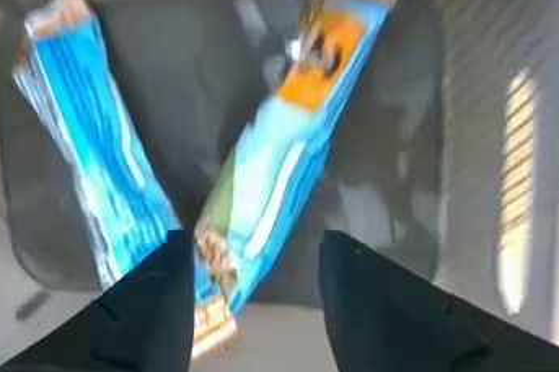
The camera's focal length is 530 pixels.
(1) For the TCP to reach the blue bar at (90,137), what translation is needed in the TCP frame? Tell me briefly.
Solution: Go 2.1 in to the left, 0.1 in up and 3.0 in forward.
